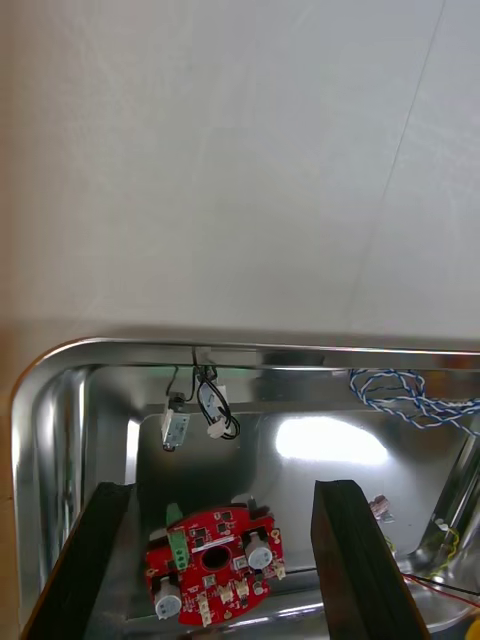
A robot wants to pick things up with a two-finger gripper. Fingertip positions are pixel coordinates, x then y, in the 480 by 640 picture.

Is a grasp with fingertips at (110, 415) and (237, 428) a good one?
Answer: No

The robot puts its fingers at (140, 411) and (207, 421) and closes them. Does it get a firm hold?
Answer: Yes

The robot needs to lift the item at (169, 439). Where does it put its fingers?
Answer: [[139, 420], [200, 431]]

